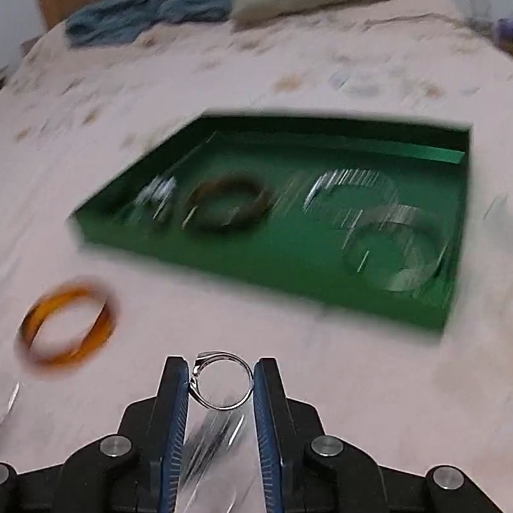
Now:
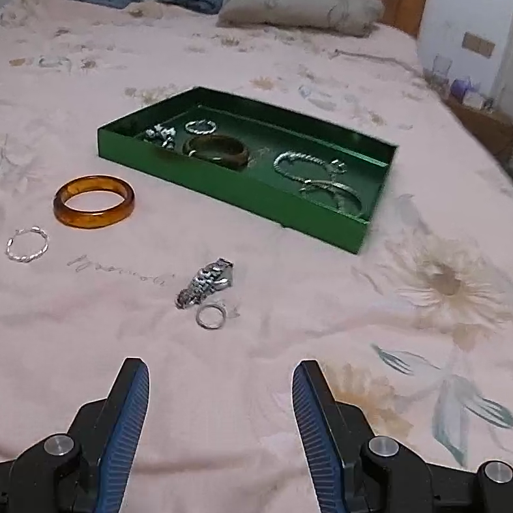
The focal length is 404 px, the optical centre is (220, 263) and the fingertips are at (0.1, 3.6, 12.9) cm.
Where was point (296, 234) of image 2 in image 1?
[346, 320]
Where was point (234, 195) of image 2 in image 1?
[254, 273]
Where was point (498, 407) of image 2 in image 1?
out of view
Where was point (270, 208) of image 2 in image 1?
[303, 291]
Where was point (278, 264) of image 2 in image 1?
[325, 382]
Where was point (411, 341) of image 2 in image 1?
out of view
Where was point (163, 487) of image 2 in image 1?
out of view
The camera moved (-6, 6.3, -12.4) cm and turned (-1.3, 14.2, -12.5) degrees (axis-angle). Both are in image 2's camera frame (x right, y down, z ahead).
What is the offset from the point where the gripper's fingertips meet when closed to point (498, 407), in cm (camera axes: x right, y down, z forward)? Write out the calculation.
In image 1: out of view, so can't triangulate
Depth ~ 21.9 cm
Right of the camera ~ 19.4 cm
Down from the camera ~ 10.1 cm
Offset = (right, down, depth) - fingertips = (19.4, 10.1, 21.9) - (0.1, 3.6, 12.9) = (19.3, 6.5, 9.0) cm
Between the fingers? no
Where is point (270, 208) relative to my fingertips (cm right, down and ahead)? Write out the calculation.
In image 1: (303, 291)
Lens distortion: small
Without the rotation = (303, 291) rotated by (1.3, -14.2, 12.5) degrees = (196, 288)
Shift in y = 288 - 208 = 80 px
Pixels from centre = 288 - 263 = 25 px
Depth = (focal length * move down - pixels from centre * move ahead) / shift = (404 * 6.3 - 25 * (-12.4)) / 80 = (2545.2 - (-310)) / 80 = 2855.2 / 80 = 35.7 cm
Right of the camera = (x - centre x) * depth / focal length = (270 - 220) * 35.7 / 404 = 4.4 cm
Down from the camera = (y - centre y) * depth / focal length = (208 - 263) * 35.7 / 404 = -4.9 cm
Offset = (right, down, depth) - fingertips = (4.4, -4.9, 35.7) - (0.1, 3.6, 12.9) = (4.3, -8.5, 22.8) cm
Between the fingers? no
